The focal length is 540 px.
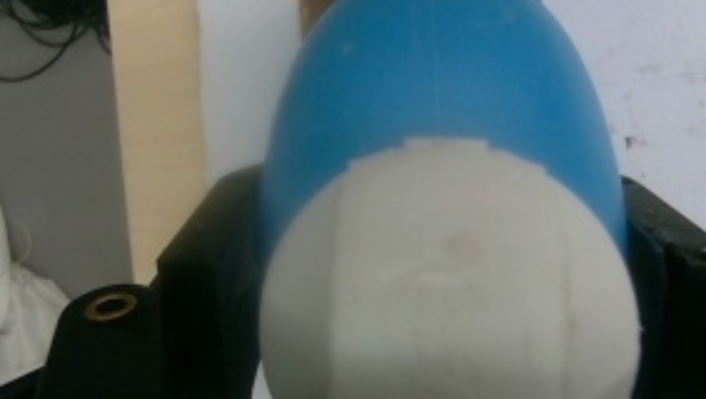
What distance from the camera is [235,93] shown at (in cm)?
41.7

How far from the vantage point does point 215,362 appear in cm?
7.8

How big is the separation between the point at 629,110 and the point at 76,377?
14.81 inches

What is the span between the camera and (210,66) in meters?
0.421

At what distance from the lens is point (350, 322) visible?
0.201 feet

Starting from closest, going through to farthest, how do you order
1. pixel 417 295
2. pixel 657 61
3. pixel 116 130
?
pixel 417 295
pixel 657 61
pixel 116 130

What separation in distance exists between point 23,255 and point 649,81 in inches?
50.48

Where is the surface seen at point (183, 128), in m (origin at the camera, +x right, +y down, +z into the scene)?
(-0.135, -0.057, 0.435)

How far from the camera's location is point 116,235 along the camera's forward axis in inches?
46.06

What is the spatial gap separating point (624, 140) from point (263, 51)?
26.8cm

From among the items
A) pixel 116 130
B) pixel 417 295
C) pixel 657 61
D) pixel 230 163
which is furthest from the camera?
pixel 116 130

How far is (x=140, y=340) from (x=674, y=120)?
14.95 inches

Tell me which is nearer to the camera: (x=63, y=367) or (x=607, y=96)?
(x=63, y=367)

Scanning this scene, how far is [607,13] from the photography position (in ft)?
1.179

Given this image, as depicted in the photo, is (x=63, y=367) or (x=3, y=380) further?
(x=3, y=380)

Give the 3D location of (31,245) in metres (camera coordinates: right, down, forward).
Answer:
(-0.708, 0.101, 1.213)

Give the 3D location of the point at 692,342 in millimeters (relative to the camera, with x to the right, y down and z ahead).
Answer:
(48, 20, 75)

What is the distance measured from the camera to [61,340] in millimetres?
68

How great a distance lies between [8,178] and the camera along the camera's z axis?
122.3 cm

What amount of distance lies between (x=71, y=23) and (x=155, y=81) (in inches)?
34.58

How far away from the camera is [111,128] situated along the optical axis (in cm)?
116.5
